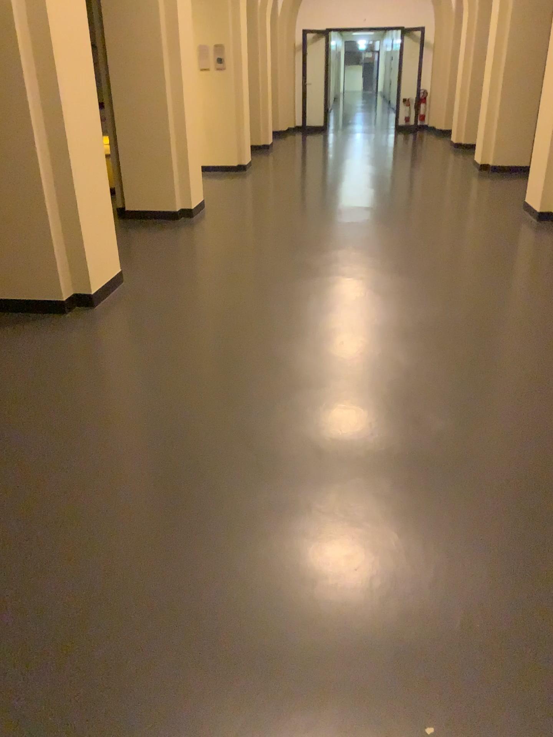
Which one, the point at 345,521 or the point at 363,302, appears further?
the point at 363,302

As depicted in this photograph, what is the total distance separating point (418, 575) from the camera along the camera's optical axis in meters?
1.84

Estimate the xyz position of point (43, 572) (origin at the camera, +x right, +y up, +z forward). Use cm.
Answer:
(-71, -65, 186)

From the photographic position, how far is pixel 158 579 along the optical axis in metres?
1.84

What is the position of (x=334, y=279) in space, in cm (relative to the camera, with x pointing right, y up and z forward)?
(42, 58, 436)

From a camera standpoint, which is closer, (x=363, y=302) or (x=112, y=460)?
(x=112, y=460)

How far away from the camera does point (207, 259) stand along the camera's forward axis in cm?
482

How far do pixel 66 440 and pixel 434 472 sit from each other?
4.90ft

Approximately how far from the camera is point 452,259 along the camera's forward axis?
4770 millimetres

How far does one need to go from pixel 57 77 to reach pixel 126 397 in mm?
1935

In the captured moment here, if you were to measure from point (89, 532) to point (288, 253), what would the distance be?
329 cm

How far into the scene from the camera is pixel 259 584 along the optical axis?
1.82 meters

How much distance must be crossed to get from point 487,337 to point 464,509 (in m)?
1.59

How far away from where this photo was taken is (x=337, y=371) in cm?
309

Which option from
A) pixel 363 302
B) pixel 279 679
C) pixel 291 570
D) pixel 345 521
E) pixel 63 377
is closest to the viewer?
pixel 279 679

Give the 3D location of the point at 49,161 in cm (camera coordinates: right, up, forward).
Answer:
(-133, 117, 359)

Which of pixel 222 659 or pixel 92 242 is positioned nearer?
pixel 222 659

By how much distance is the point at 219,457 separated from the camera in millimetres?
2410

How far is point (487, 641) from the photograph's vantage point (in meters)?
1.63

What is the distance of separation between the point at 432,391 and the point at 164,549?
4.95 feet

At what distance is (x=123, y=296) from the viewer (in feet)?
13.6

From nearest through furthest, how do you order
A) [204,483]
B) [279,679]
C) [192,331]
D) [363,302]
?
[279,679]
[204,483]
[192,331]
[363,302]

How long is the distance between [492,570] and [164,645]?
38.9 inches
